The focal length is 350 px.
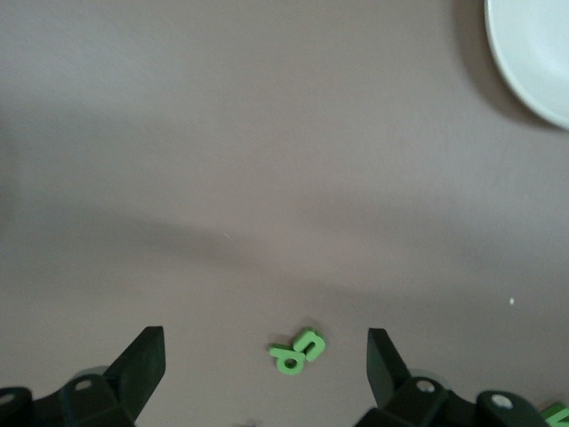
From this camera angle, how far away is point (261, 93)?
26.2cm

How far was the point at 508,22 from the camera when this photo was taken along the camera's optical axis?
242mm

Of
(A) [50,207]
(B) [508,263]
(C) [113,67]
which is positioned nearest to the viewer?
(C) [113,67]

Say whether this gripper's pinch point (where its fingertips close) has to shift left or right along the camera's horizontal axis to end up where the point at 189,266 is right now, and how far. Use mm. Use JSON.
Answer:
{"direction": "left", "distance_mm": 72}

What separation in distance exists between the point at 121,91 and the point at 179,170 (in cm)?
7.2

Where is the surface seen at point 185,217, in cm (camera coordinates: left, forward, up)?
(8.3, 28.1, 0.0)

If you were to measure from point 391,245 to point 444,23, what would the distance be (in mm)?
174

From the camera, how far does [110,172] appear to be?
0.271 metres

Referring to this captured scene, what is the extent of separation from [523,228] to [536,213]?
0.051 feet

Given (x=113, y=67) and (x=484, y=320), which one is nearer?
(x=113, y=67)

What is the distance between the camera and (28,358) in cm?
30.3

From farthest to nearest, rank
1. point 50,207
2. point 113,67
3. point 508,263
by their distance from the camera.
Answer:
point 508,263 → point 50,207 → point 113,67

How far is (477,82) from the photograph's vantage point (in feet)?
0.868

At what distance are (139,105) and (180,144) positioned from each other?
0.042m

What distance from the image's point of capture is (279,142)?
0.270 m

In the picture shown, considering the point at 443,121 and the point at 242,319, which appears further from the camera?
the point at 242,319

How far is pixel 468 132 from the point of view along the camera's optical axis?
27.2 centimetres

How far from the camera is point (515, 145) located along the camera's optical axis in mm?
276

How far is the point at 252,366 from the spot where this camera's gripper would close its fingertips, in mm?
167

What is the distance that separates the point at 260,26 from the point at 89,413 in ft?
0.832

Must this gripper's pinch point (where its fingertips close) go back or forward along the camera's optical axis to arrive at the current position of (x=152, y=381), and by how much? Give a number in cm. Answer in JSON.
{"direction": "back", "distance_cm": 2.6}

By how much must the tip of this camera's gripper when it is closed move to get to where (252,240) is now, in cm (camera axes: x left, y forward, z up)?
(1.8, 12.2, 4.3)

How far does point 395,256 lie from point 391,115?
0.382 ft

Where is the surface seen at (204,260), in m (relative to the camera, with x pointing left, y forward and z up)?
(0.069, 0.289, -0.036)

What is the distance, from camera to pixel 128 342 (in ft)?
0.994

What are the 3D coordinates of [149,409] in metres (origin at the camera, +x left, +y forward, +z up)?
(0.128, 0.318, -0.179)

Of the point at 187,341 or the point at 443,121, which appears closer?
the point at 443,121
